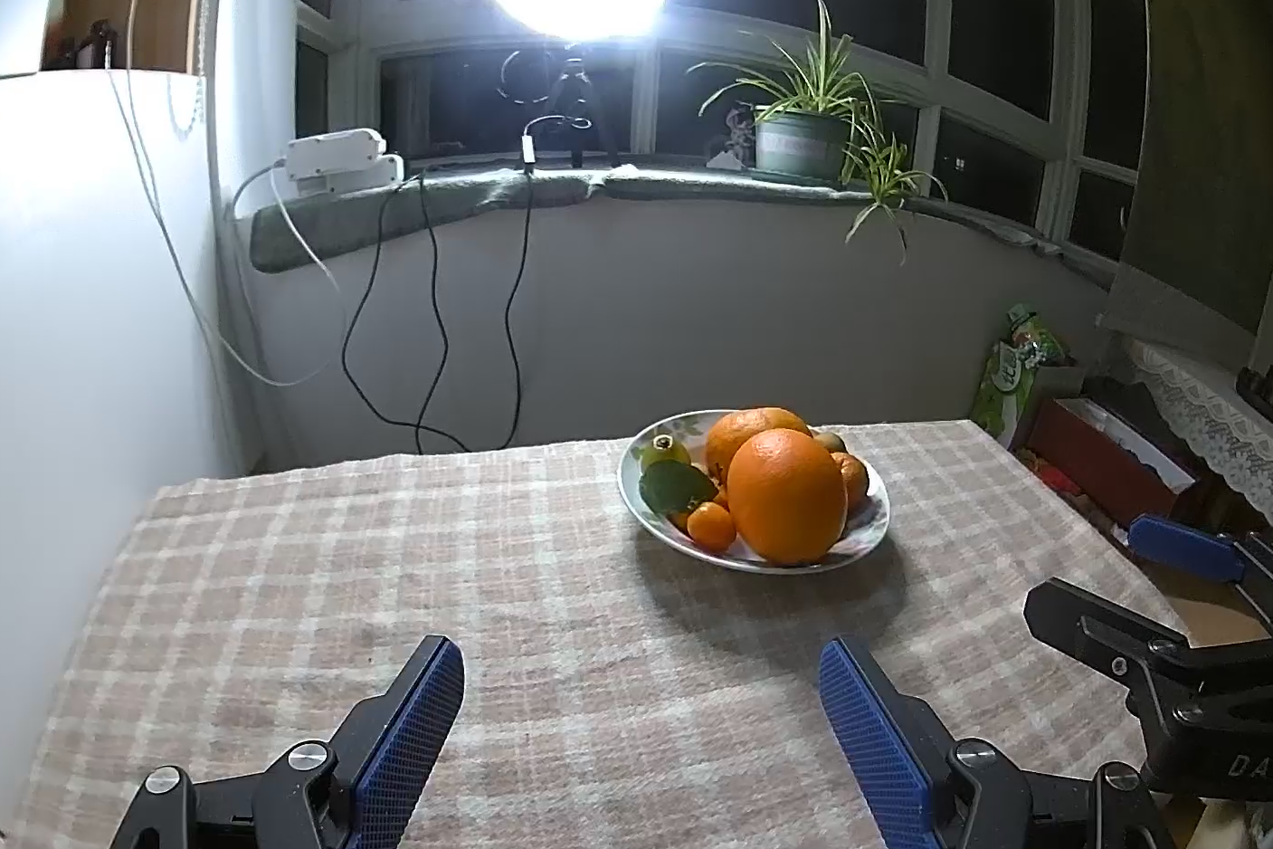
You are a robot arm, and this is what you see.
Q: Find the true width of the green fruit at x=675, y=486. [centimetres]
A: 3.9 centimetres
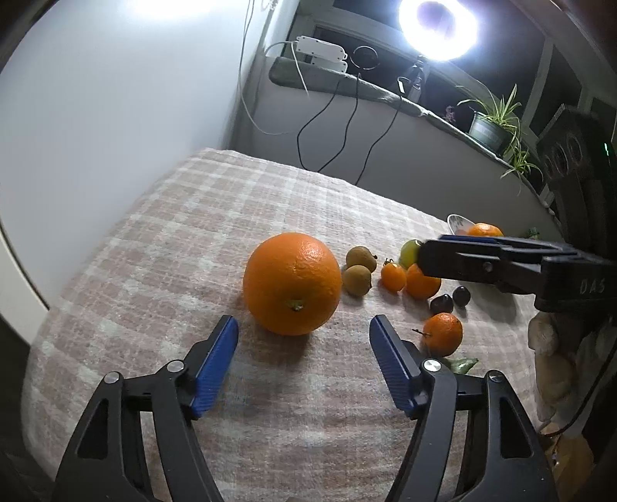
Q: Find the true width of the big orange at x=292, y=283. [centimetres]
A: 5.7 centimetres
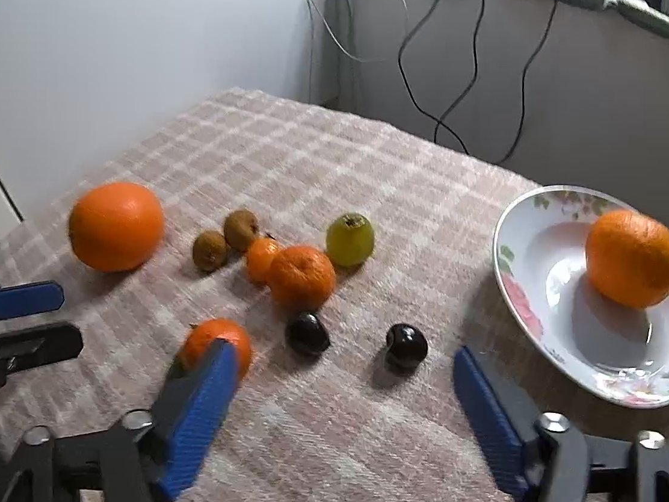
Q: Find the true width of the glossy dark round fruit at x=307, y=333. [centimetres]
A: 2.1 centimetres
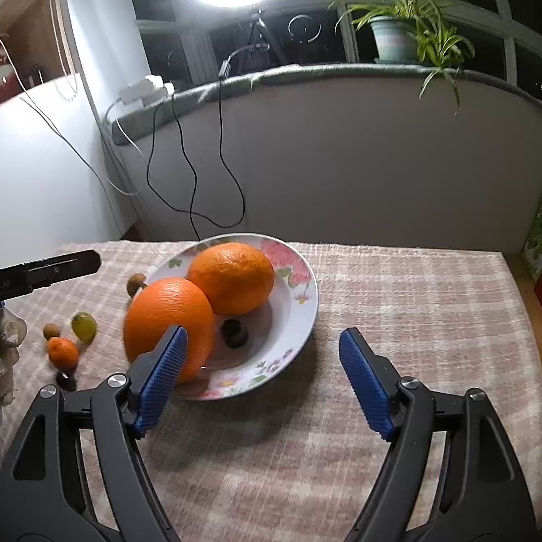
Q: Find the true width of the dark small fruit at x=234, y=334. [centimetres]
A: 2.1 centimetres
